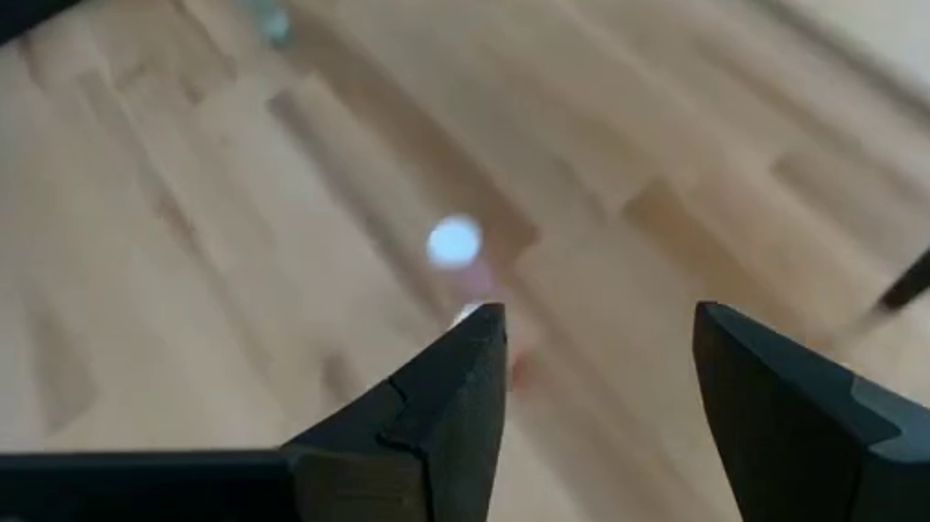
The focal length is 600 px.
### open gripper how much for the white cap at 454,240?
2.8 centimetres

